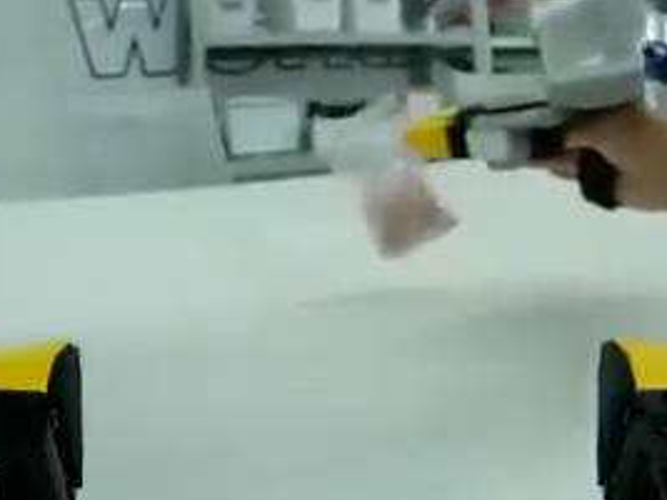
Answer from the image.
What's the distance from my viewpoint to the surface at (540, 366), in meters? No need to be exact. Maybe 0.29 meters.
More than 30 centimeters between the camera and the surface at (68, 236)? yep
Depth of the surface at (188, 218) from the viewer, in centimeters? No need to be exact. Around 84 centimeters.
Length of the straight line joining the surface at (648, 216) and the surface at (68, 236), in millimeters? Roughly 795 millimeters.
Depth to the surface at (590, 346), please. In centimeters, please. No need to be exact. Estimated at 30 centimeters.
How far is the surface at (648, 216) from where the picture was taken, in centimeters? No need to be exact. It's roughly 59 centimeters from the lens.
